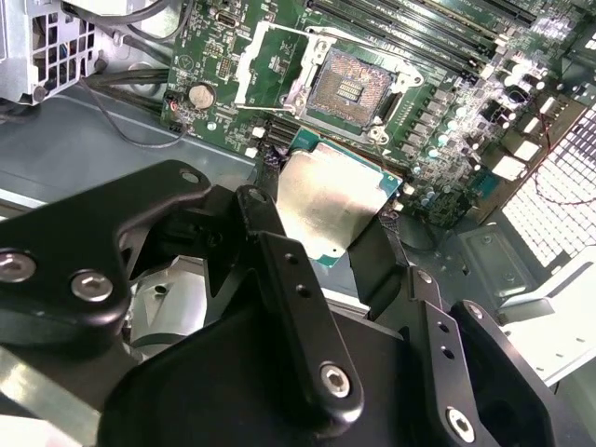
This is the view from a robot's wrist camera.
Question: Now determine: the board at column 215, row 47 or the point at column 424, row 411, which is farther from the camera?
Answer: board at column 215, row 47

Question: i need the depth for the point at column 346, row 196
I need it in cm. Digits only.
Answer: 14.4

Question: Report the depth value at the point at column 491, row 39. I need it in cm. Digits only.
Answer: 27.3

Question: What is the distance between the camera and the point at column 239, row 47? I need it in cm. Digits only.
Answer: 28.9

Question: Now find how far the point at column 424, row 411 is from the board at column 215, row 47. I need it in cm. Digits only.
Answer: 29.3

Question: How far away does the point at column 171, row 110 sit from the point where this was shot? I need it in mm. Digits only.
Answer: 319

